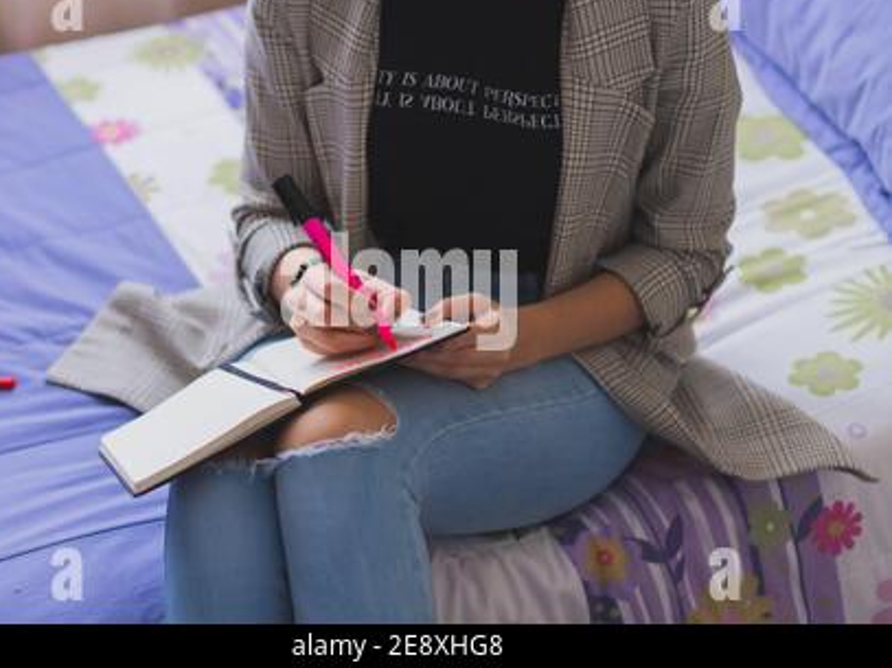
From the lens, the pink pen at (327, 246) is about 137 centimetres away.
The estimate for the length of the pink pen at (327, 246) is 15 centimetres.
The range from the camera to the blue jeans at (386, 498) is 123 centimetres.
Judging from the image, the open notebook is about 25 centimetres long.
